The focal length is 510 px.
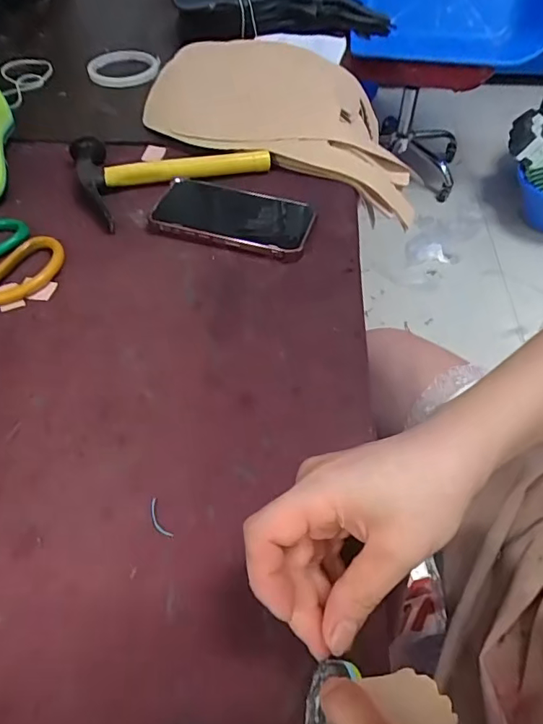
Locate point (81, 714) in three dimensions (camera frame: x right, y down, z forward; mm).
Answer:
(-93, 172, 246)

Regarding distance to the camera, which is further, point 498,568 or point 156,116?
point 156,116

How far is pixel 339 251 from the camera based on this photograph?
458mm

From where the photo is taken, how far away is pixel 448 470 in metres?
0.23

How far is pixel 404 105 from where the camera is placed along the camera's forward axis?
160.8cm

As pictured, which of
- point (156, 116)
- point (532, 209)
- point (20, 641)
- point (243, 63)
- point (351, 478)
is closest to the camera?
point (351, 478)

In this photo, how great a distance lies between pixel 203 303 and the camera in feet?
1.38

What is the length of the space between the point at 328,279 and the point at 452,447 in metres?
0.23

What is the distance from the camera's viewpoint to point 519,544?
1.166 feet

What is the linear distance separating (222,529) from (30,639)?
4.47 inches

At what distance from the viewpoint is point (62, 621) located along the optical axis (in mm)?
270

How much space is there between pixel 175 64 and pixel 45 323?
0.38m

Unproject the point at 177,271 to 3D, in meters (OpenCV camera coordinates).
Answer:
(-0.082, -0.080, 0.445)

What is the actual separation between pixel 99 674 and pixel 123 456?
0.414 feet

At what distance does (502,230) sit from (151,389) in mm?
1433

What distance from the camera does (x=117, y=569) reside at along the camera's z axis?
288mm

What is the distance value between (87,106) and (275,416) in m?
0.50

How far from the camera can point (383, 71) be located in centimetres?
127.1

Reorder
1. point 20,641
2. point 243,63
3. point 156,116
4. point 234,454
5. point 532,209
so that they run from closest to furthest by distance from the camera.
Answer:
point 20,641
point 234,454
point 156,116
point 243,63
point 532,209

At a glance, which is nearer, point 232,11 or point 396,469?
point 396,469

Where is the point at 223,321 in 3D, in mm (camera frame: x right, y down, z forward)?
(-39, -33, 410)

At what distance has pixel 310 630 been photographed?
240mm
